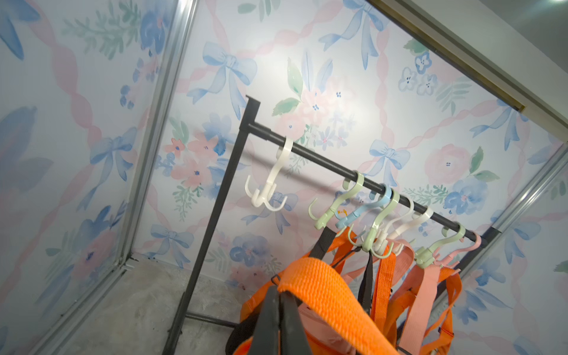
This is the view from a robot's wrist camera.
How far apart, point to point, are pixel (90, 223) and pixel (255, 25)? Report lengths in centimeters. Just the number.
60.1
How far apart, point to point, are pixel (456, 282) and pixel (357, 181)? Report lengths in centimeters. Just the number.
37.6
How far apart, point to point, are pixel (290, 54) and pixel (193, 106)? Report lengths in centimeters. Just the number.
30.0
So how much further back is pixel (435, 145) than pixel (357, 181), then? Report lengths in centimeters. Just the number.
29.3
